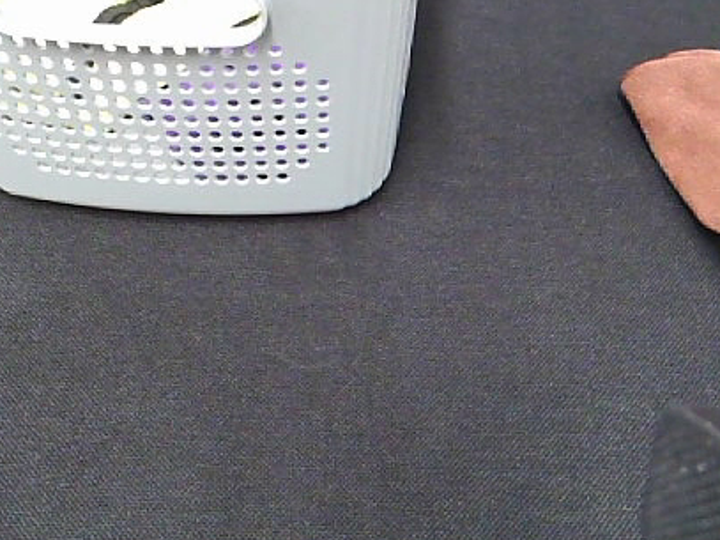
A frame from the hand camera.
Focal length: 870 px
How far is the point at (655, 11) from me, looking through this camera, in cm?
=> 56.4 cm
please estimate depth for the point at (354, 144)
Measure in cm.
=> 41.1 cm
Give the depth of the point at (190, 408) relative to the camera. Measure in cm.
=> 38.4 cm
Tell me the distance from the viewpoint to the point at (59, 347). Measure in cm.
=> 40.1 cm
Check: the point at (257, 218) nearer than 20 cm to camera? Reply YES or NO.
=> NO
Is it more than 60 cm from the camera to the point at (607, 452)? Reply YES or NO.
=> NO
